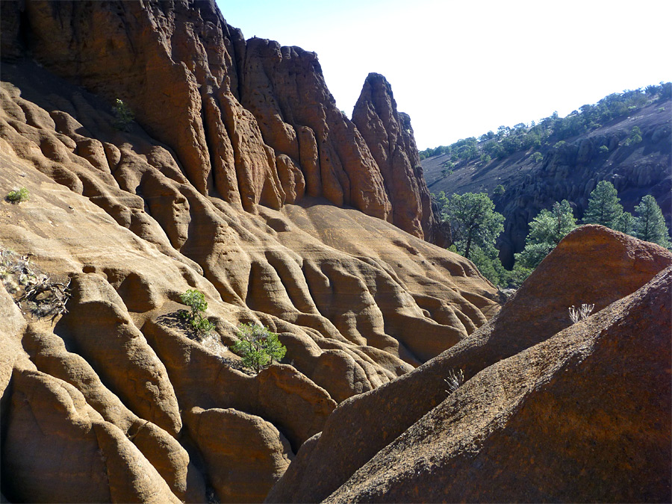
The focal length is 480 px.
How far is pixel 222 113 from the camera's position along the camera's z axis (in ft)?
133

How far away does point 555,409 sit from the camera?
574 centimetres

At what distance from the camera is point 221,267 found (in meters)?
30.6

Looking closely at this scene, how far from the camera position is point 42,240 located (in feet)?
61.1

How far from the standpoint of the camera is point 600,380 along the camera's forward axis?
5594mm

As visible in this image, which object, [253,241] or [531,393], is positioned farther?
[253,241]

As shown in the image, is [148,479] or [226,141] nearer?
[148,479]

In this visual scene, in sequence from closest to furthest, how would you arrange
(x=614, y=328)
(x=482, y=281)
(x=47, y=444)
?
(x=614, y=328) < (x=47, y=444) < (x=482, y=281)

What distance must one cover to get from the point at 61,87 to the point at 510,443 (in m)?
41.6

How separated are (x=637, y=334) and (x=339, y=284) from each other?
30.6 meters

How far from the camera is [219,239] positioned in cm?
3170

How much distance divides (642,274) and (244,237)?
2786 cm

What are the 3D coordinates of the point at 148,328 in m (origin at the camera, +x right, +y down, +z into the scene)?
(-7.53, 3.09, 19.30)

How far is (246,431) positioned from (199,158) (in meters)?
25.8

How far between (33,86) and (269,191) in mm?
19205

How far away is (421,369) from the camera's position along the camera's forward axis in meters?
10.2

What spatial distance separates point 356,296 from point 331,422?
80.5 ft

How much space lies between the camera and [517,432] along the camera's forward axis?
19.1ft

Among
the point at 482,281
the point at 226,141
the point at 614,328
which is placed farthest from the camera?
the point at 482,281

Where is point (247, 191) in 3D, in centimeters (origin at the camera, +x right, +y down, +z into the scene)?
(-736, -503, 3988)

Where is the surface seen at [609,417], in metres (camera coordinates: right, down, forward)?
(3.05, 1.85, 5.35)

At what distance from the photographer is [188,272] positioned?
24500 millimetres

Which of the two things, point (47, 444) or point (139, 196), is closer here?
point (47, 444)
